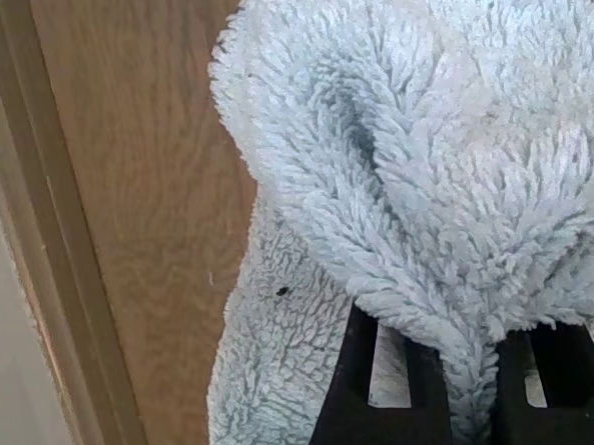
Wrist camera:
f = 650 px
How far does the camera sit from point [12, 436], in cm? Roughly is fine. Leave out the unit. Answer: 47
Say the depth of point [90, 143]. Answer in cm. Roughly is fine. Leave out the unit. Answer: 48
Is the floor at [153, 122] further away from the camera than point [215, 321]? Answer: No
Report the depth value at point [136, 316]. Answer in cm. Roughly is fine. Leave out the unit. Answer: 54
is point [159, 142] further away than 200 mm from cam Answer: Yes
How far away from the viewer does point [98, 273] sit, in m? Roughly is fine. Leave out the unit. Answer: 0.53
